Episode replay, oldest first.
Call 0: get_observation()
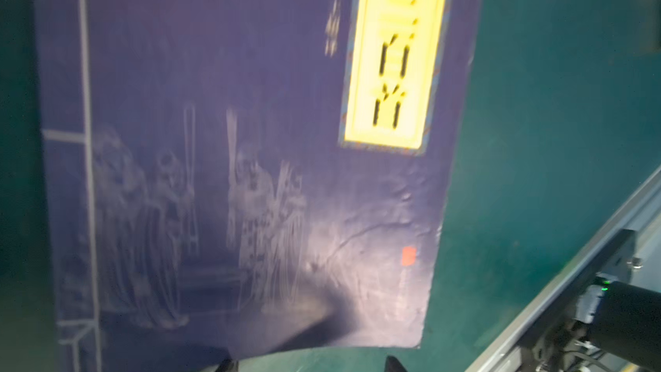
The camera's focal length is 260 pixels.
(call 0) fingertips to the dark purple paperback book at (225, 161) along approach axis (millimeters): 14
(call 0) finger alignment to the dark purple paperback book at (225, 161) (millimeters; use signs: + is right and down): (-27, -63)
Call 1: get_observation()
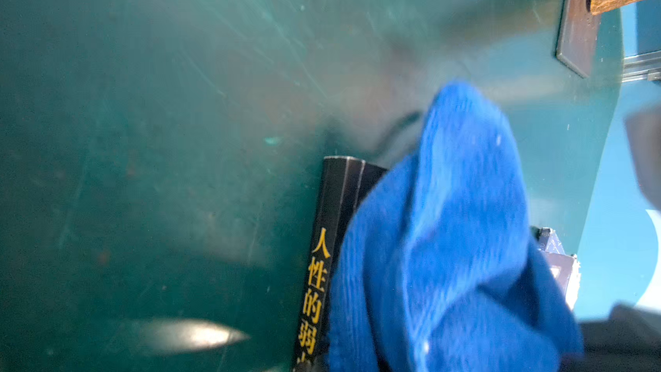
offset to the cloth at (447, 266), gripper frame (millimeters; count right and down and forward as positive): (+38, -40, -4)
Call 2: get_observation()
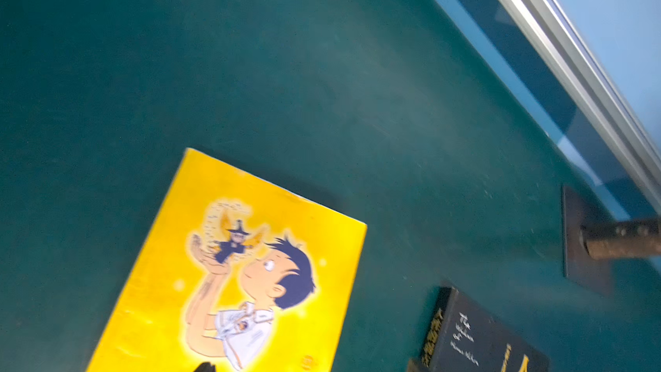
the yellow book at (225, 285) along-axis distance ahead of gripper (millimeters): 77
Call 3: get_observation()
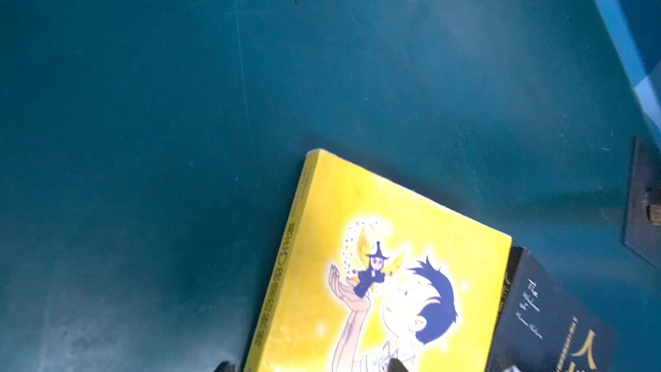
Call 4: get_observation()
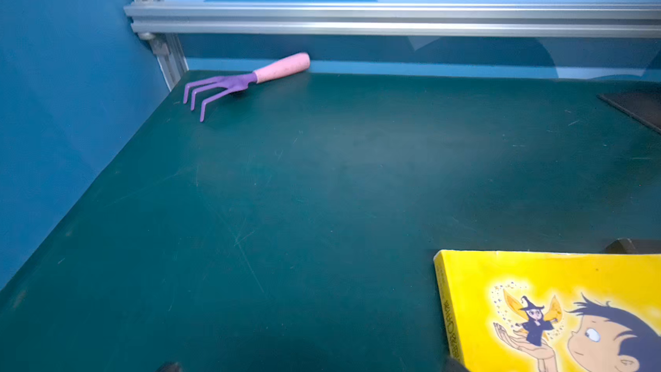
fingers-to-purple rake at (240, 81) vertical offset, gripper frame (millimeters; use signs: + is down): -64
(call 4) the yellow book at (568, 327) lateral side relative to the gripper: right
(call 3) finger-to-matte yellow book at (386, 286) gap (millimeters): 69
